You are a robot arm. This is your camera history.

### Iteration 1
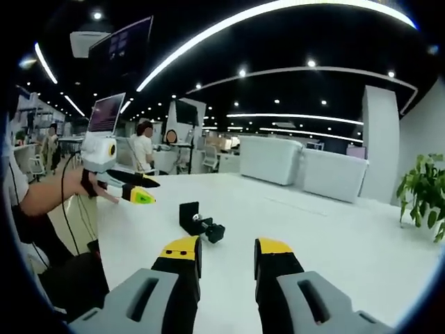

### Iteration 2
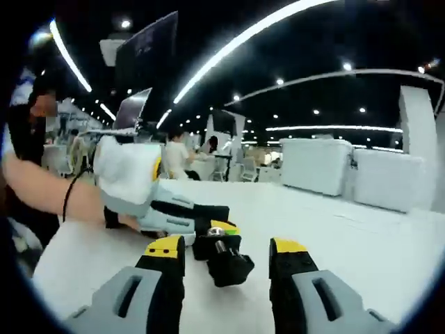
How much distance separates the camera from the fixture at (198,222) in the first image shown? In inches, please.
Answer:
10.6 inches
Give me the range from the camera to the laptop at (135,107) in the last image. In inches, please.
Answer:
23.8 inches

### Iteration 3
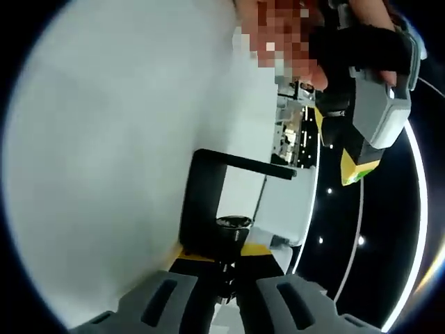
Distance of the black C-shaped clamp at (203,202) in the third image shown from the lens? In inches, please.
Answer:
4.2 inches
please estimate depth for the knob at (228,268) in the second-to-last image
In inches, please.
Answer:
3.5 inches

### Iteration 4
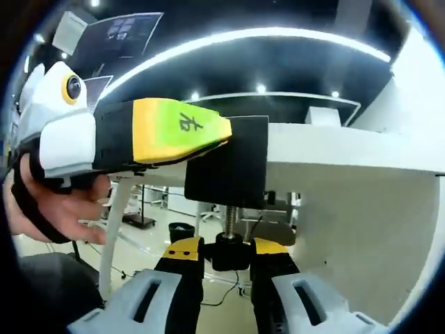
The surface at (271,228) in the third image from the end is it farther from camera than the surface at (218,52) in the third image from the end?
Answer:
nope
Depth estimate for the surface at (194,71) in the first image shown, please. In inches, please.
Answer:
126.9 inches
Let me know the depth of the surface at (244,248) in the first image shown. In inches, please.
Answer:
9.7 inches
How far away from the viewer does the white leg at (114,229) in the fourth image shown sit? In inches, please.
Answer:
16.9 inches
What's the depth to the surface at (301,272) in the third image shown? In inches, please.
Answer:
127.3 inches
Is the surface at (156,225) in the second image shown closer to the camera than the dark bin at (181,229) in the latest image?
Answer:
yep
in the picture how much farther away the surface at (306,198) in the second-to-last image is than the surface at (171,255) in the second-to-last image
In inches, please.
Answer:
22.2 inches
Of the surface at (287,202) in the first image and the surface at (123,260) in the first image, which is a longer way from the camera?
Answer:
the surface at (287,202) in the first image
